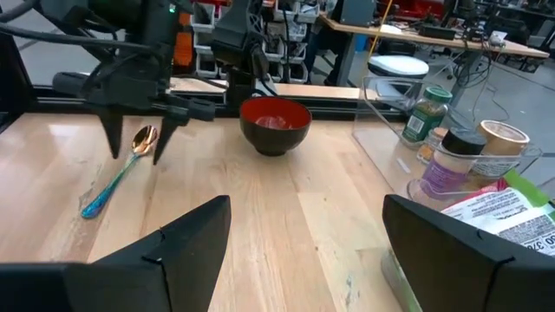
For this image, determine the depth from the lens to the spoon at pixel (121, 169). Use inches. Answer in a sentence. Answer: The camera is separated from the spoon at pixel (121, 169) by 15.1 inches.
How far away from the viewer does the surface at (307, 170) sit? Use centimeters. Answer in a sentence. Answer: Looking through the camera, the surface at (307, 170) is about 43.7 centimeters away.
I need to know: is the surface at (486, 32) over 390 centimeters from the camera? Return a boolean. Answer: false
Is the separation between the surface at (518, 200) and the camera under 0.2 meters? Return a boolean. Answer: false
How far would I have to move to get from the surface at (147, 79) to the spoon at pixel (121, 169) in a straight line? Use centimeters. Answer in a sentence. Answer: The vector from the surface at (147, 79) to the spoon at pixel (121, 169) has a length of 15.9 centimeters.
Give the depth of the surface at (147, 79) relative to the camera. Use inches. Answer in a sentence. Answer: From where the picture was taken, the surface at (147, 79) is about 11.2 inches away.
